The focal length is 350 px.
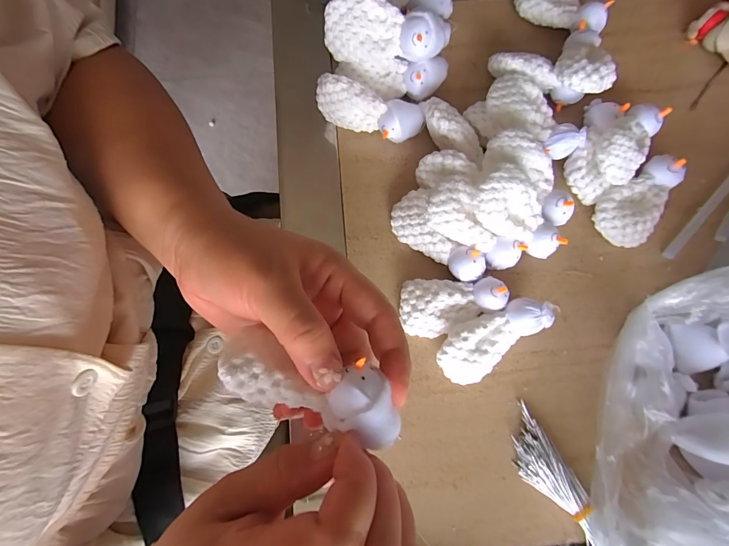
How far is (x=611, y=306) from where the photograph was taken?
26.6cm

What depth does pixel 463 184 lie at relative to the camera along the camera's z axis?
23.9 cm

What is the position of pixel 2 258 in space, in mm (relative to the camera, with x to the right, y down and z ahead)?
(-150, -6, 144)

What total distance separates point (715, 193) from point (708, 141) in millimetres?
49

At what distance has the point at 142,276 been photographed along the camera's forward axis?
24.0 centimetres

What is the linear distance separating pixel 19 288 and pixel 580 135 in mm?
341

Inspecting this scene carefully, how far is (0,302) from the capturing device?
0.14 metres

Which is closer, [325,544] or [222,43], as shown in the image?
[325,544]

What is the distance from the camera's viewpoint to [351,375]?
147 millimetres

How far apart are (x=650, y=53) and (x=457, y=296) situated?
0.949ft

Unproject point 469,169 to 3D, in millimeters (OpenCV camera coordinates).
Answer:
(73, -72, 244)

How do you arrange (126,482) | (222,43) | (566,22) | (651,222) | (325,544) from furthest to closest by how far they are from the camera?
(222,43), (566,22), (651,222), (126,482), (325,544)

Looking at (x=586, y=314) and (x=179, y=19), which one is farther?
(x=179, y=19)

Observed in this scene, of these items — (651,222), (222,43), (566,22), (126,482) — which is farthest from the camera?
(222,43)

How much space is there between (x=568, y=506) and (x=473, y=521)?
6.3cm

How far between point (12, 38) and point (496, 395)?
0.35m

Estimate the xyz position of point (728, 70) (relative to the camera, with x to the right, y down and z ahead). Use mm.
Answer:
(317, -176, 303)

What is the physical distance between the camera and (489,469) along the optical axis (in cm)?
24.3

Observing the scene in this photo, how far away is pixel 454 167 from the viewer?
0.24 metres

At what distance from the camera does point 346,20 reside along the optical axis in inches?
9.70

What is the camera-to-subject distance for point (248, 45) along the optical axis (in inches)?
45.60

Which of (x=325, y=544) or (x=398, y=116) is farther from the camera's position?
(x=398, y=116)

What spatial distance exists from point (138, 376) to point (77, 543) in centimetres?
11.4
